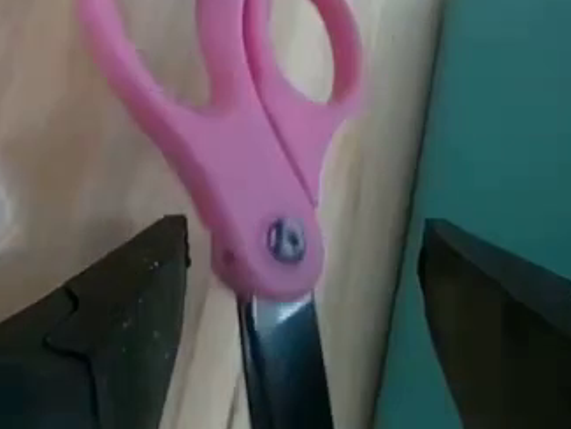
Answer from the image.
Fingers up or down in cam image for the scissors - up
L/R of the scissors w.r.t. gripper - left
